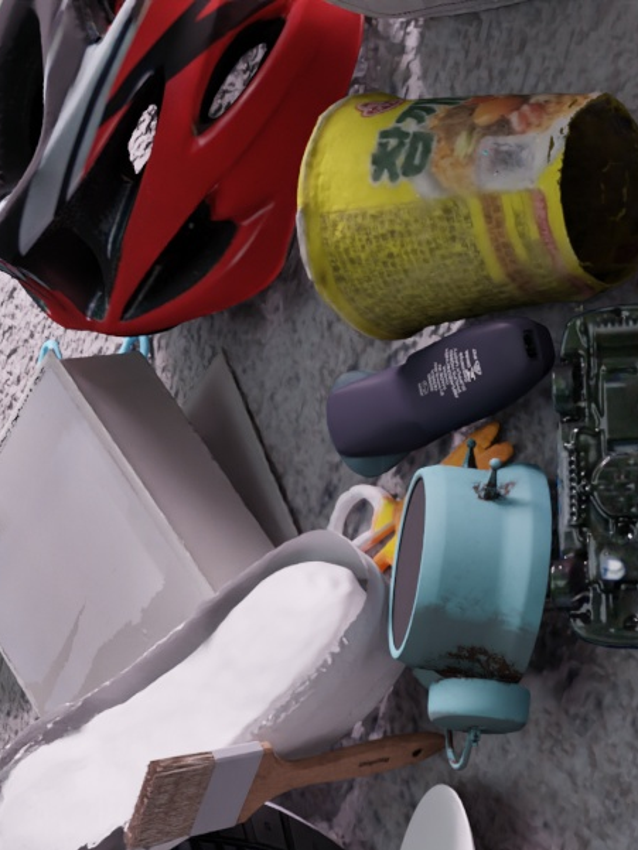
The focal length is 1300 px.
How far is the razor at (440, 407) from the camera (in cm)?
51.6
